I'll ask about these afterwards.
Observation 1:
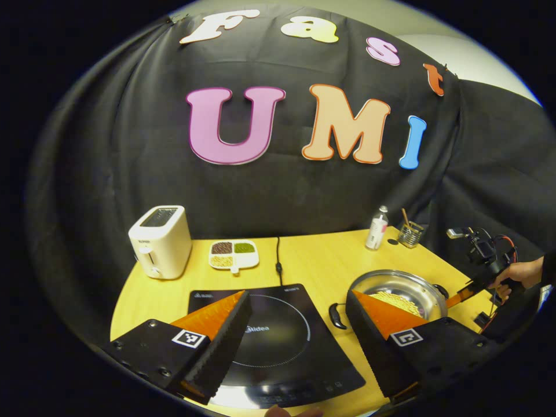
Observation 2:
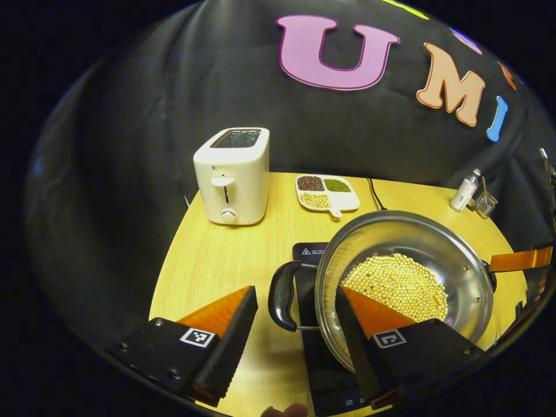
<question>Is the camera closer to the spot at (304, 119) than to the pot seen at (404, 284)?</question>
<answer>No</answer>
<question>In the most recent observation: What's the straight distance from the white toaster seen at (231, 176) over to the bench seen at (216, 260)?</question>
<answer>~161 millimeters</answer>
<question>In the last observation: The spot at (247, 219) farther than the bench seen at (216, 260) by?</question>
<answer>61 millimeters.</answer>
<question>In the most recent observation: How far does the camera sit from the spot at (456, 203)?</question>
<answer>The spot at (456, 203) sits about 418 millimeters away.</answer>
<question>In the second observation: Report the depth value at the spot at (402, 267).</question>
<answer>204 millimeters from the camera.</answer>
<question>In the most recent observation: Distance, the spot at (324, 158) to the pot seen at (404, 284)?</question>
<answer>I'd say 436 millimeters.</answer>
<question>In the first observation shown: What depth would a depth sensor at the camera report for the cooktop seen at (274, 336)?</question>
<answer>Roughly 247 millimeters.</answer>
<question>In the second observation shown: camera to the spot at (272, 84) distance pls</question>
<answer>Roughly 364 millimeters from the viewpoint.</answer>
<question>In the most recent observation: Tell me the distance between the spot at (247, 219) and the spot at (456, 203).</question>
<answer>Looks like 680 millimeters.</answer>
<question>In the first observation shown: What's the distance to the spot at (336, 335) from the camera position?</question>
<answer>I'd estimate 272 millimeters.</answer>
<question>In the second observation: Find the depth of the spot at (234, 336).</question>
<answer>About 80 millimeters.</answer>
